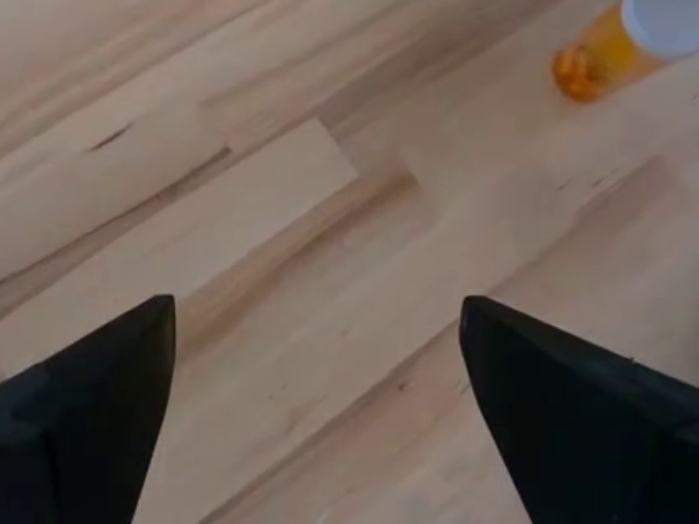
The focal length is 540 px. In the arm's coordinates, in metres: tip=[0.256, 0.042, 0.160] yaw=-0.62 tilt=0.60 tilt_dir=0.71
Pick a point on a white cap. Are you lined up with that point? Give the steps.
White cap: pixel (668, 9)
Going straight down, the gripper lands at: (244, 343)
Gap right in the picture: about 0.199 m
Gap up in the picture: about 0.159 m
Picture right, in the arm's axes = (cos(yaw), sin(yaw)) = (cos(-0.62), sin(-0.62)) = (0.814, -0.581)
Picture up, in the arm's axes = (-sin(yaw), cos(yaw)) = (0.581, 0.814)
Move = gap right * picture right + gap up * picture up = 0.199 * (0.814, -0.581) + 0.159 * (0.581, 0.814) = (0.254, 0.014) m
Target = tip + move = (0.256, 0.042) + (0.254, 0.014) = (0.510, 0.056) m
Length of the move = sqrt(0.254^2 + 0.014^2) = 0.254 m
Lined up (within 0.02 m)? 0.254 >= 0.02, so no
